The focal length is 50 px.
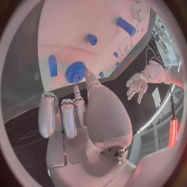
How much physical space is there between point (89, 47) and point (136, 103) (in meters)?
1.101

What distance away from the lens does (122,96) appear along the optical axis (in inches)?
34.37

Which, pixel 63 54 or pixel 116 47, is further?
pixel 116 47

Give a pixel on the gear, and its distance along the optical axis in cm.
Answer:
(75, 71), 11.9 cm

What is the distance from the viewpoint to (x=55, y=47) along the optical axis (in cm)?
6.2

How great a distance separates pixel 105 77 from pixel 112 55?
16.2 centimetres

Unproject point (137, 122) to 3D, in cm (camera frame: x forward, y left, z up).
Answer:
(75.0, -88.6, -46.3)

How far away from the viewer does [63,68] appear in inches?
4.23

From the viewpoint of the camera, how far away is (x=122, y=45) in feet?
0.483

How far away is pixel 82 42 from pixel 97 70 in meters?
0.140

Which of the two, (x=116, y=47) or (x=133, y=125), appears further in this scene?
(x=133, y=125)

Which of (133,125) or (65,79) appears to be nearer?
(65,79)

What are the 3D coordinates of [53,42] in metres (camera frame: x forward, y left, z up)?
(0.053, 0.059, 0.062)

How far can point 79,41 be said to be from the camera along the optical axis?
79 mm

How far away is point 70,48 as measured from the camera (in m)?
0.081

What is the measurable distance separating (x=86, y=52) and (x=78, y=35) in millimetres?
44

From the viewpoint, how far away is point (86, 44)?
0.304 ft

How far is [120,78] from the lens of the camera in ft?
2.827
